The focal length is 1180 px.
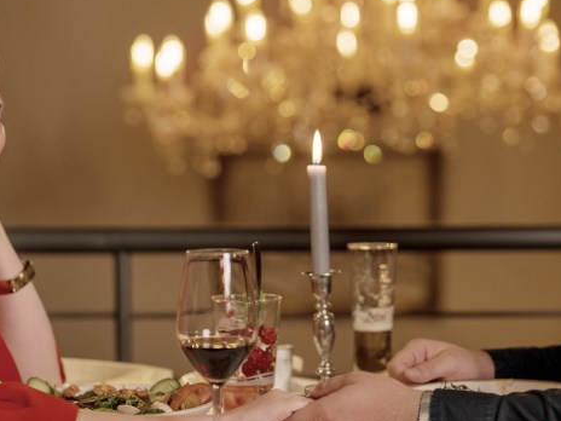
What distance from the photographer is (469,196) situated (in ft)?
21.2

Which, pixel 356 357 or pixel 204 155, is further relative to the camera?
pixel 204 155

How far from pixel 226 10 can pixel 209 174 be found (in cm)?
171

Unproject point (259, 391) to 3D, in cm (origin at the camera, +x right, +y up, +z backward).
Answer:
(-3, -25, -164)

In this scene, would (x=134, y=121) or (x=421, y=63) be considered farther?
(x=134, y=121)

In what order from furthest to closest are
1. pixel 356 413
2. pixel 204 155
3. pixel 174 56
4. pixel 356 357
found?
pixel 204 155 → pixel 174 56 → pixel 356 357 → pixel 356 413

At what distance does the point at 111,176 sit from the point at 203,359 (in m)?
5.38

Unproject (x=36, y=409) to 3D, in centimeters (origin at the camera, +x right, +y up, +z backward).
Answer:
(-28, -23, -138)

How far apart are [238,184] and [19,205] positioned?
1.23 metres

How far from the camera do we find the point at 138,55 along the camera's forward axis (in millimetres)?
5066

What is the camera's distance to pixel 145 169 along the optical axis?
6594 millimetres

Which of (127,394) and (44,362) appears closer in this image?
(127,394)

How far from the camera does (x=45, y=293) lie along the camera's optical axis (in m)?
6.73

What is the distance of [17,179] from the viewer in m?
6.60

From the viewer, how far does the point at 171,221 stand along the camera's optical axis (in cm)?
659

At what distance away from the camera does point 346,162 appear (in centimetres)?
641

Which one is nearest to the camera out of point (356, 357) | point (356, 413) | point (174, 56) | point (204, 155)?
point (356, 413)

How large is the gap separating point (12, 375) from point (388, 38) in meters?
3.38

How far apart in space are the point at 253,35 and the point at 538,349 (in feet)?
10.5

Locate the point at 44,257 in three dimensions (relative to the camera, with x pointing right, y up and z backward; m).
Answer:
(-1.29, -0.25, -6.49)

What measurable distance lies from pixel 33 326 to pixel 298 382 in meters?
0.52

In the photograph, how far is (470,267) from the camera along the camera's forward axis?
6.52m

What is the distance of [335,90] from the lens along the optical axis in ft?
17.9
